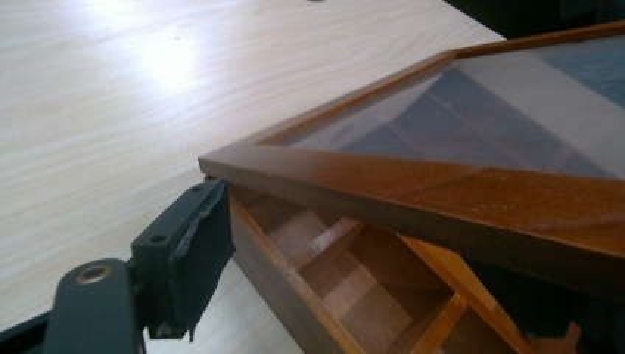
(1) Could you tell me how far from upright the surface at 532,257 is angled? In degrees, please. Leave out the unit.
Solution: 7
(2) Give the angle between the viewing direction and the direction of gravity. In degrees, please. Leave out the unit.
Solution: 40
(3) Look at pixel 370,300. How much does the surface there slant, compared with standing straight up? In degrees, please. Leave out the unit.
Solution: 85
